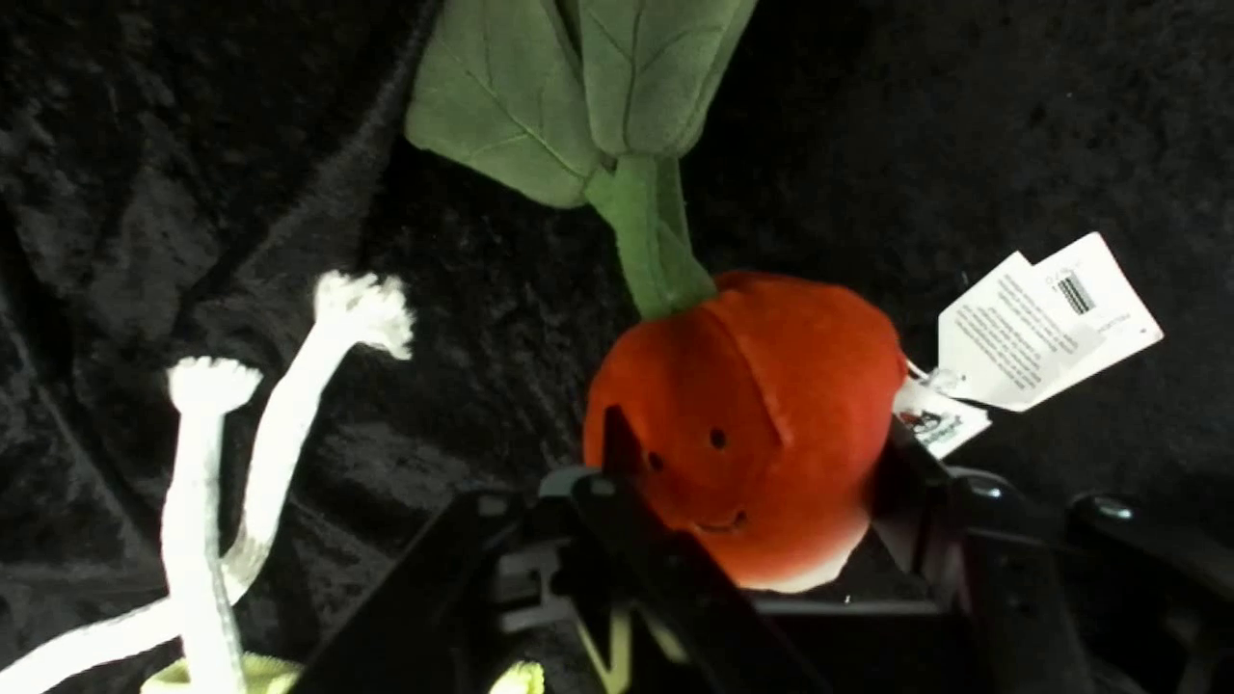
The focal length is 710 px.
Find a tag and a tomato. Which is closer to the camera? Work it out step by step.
Tag: pixel (1017, 338), depth ≈ 19.3 cm
Tomato: pixel (752, 382), depth ≈ 13.3 cm
Compare the depths: 13.3 < 19.3
Closer to the camera: tomato
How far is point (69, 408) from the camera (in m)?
0.22
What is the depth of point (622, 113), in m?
0.14
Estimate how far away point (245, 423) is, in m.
0.23
